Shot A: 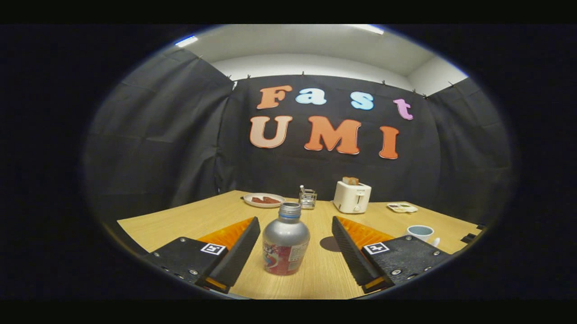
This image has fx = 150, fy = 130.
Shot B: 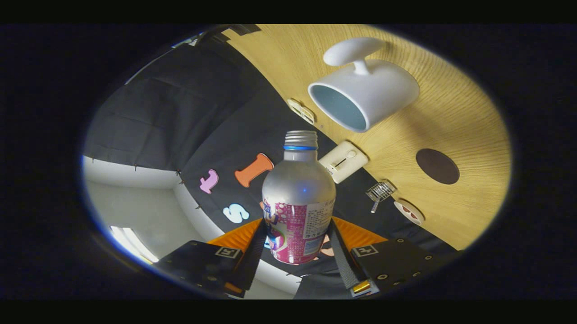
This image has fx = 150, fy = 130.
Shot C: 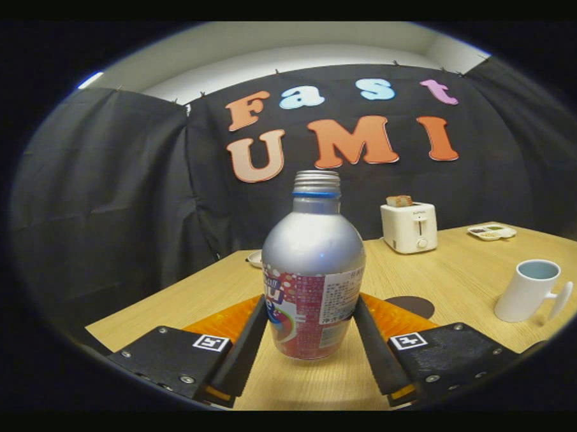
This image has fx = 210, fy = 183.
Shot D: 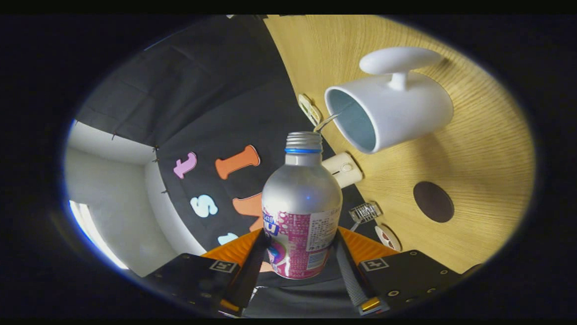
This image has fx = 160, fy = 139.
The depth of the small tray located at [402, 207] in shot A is 66 cm.
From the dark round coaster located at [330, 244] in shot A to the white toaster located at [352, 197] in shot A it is 33 cm.
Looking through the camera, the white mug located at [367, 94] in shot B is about 8 cm away.
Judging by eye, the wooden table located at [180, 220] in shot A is 36 cm from the camera.
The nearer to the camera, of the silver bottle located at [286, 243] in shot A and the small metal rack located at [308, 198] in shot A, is the silver bottle.
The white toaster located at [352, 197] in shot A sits 62 cm from the camera.
